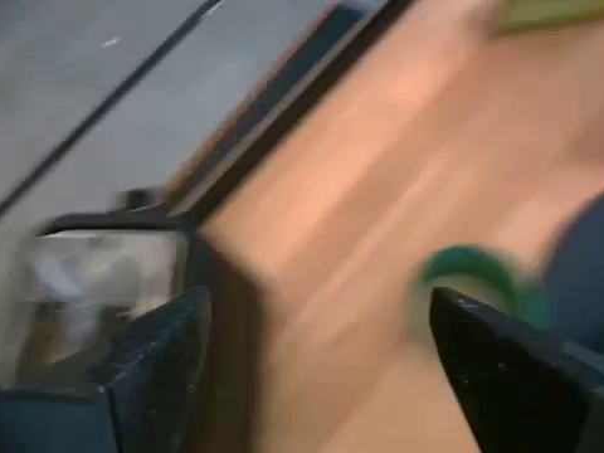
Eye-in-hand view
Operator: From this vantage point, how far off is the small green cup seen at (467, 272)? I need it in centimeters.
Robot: 31.9 centimeters.
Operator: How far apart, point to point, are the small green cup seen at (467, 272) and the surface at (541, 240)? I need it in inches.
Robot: Somewhere around 4.9 inches.
